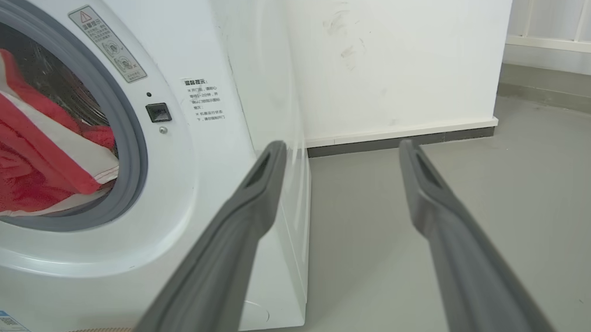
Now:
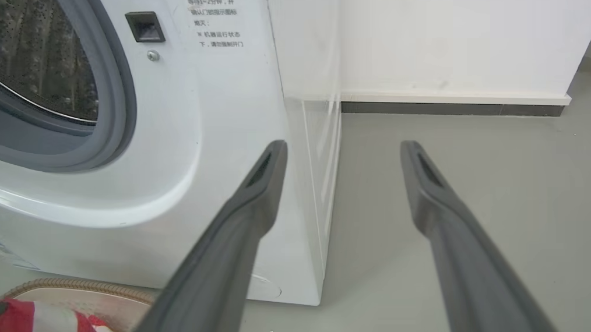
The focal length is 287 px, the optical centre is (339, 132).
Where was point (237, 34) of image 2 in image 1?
[220, 111]
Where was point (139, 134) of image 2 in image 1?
[148, 187]
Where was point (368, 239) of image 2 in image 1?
[343, 263]
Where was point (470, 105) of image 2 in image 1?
[417, 137]
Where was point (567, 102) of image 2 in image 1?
[495, 123]
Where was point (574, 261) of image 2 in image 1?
[515, 252]
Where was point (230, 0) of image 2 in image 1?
[215, 93]
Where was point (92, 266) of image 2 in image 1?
[96, 320]
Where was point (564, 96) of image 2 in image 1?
[492, 118]
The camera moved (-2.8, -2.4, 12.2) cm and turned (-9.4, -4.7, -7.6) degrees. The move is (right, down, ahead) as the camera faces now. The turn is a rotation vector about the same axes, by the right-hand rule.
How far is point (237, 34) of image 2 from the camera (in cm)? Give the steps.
Match in image 1: (220, 111)
Lens distortion: small
Corrected for the turn = (220, 111) rotated by (9.4, 4.7, 7.6) degrees = (251, 50)
Parallax in y = 50 - 34 = 16 px
Pixels from centre = 50 - 132 = -82 px
Depth = (focal length * move down - pixels from centre * move ahead) / parallax = (287 * (-2.4) - (-82) * 12.2) / 16 = (-688.8 - (-1000.4)) / 16 = 311.6 / 16 = 19.5 cm
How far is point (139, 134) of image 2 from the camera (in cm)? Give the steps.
Match in image 1: (148, 187)
Lens distortion: small
Corrected for the turn = (148, 187) rotated by (9.4, 4.7, 7.6) degrees = (180, 115)
Parallax in x = 180 - 139 = 41 px
Pixels from centre = 180 - 339 = -159 px
Depth = (focal length * move right - pixels from centre * move ahead) / parallax = (287 * (-2.8) - (-159) * 12.2) / 41 = (-803.6 - (-1939.8)) / 41 = 1136.2 / 41 = 27.7 cm
